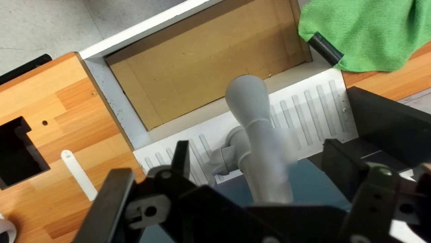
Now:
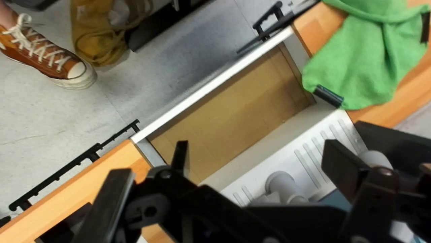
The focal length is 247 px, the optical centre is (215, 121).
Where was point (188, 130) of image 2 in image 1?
[156, 61]
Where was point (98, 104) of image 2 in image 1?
[83, 26]
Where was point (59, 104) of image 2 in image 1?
[40, 17]
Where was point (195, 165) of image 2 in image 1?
[158, 103]
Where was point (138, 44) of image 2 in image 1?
out of view
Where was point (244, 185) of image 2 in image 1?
[203, 133]
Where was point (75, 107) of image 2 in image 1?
[57, 24]
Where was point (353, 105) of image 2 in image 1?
[351, 66]
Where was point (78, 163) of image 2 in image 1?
[22, 72]
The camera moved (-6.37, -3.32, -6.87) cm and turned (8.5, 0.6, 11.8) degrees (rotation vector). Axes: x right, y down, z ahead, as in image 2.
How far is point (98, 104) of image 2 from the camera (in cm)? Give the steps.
Match in image 1: (83, 26)
Lens distortion: small
Without the rotation = (83, 26) rotated by (-8.5, -0.6, -11.8) degrees = (72, 93)
Parallax in x = 72 - 98 = -26 px
Pixels from centre = 72 - 215 = -143 px
Depth = (focal length × move right - pixels from centre × move ahead) / parallax = (247 × (-6.37) - (-143) × (-6.87)) / (-26) = (-1573.39 - 982.41) / (-26) = -2555.8 / (-26) = 98.3 cm
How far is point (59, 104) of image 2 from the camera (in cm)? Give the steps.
Match in image 1: (40, 17)
Lens distortion: small
Without the rotation = (40, 17) rotated by (-8.5, -0.6, -11.8) degrees = (30, 93)
Parallax in x = 30 - 59 = -29 px
Pixels from centre = 30 - 215 = -185 px
Depth = (focal length × move right - pixels from centre × move ahead) / parallax = (247 × (-6.37) - (-185) × (-6.87)) / (-29) = (-1573.39 - 1270.95) / (-29) = -2844.34 / (-29) = 98.1 cm
